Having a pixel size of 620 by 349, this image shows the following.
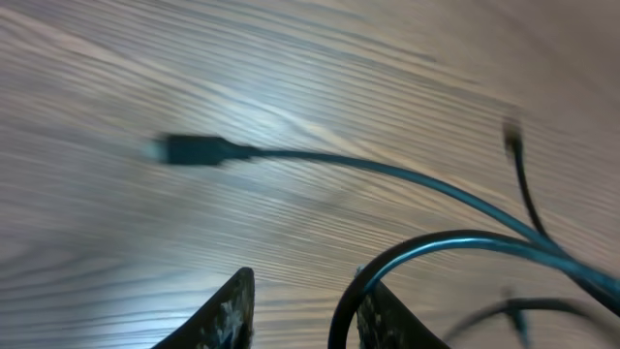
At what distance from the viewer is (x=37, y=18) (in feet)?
0.739

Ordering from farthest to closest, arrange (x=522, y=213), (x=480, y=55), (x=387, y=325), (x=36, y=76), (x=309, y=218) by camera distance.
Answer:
1. (x=522, y=213)
2. (x=480, y=55)
3. (x=309, y=218)
4. (x=36, y=76)
5. (x=387, y=325)

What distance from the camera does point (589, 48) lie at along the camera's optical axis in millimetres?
462

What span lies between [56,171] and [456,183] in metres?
0.405

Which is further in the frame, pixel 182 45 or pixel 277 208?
pixel 277 208

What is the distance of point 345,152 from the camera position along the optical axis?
32.8 centimetres

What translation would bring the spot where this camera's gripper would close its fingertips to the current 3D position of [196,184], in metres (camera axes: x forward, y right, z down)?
(0.181, -0.100, -0.025)

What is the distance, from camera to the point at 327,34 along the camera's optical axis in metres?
0.309

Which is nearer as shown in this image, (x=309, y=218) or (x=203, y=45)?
(x=203, y=45)

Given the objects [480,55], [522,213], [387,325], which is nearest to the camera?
[387,325]

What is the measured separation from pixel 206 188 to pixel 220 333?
0.761ft

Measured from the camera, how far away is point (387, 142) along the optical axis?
1.135 ft

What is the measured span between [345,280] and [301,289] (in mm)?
51

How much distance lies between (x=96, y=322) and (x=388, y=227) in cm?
29.1

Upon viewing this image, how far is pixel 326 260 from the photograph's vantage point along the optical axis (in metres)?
0.332

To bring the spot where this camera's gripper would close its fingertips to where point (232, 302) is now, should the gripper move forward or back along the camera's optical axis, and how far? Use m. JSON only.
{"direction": "back", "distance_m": 0.025}

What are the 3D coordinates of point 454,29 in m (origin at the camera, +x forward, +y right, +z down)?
(0.366, 0.168, -0.170)

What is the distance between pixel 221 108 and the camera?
0.278 m

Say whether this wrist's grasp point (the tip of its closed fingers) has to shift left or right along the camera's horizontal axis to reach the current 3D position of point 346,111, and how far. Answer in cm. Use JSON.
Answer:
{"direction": "right", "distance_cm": 3.7}

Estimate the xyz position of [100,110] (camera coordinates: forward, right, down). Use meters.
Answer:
(0.245, -0.165, -0.051)

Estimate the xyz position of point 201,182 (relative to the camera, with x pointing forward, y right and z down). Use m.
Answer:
(0.278, -0.096, 0.007)

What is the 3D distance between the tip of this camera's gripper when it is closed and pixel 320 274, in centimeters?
24.6

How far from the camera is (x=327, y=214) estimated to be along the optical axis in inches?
12.88

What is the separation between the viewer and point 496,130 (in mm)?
407

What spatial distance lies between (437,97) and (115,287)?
0.376 meters

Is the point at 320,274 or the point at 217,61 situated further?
the point at 320,274

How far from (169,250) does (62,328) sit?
0.097m
